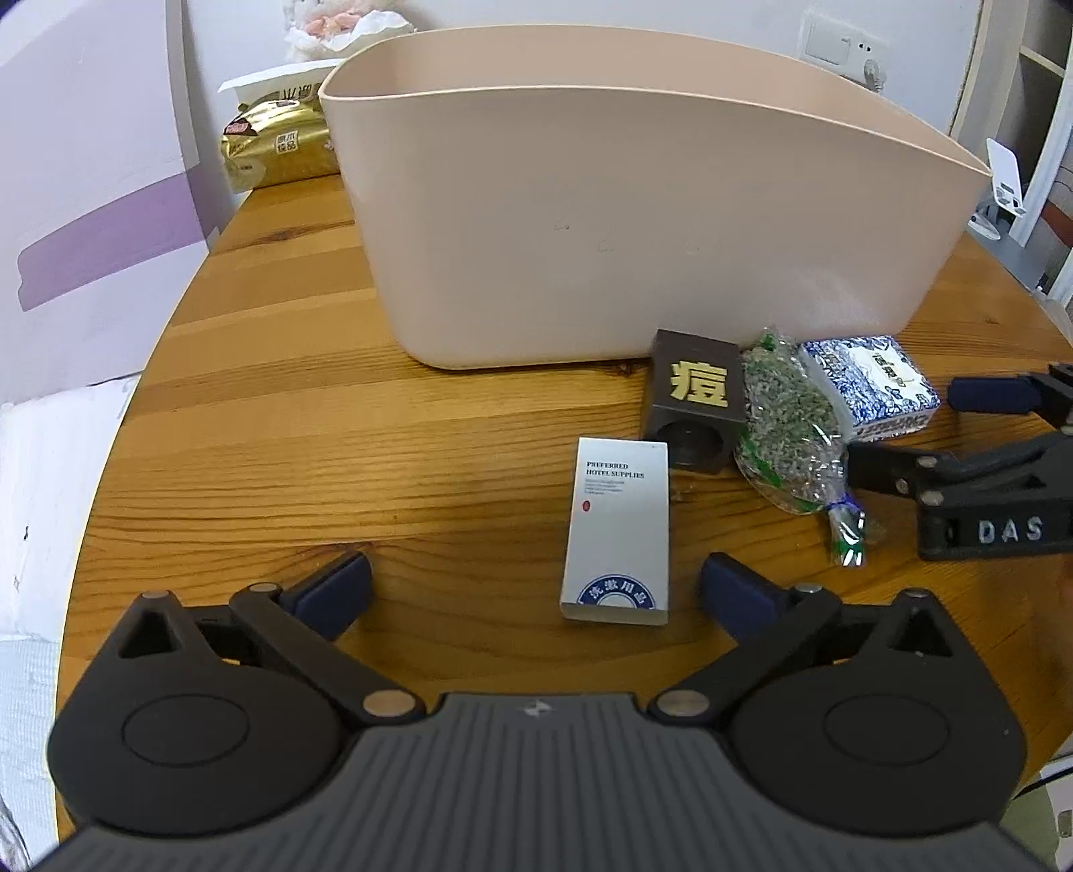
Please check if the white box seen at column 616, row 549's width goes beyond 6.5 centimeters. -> no
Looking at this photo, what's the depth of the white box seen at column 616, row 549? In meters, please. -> 0.144 meters
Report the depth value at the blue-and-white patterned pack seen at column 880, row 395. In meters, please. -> 0.175 meters
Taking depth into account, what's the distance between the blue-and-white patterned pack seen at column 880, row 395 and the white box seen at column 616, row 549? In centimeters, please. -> 13.5 centimeters
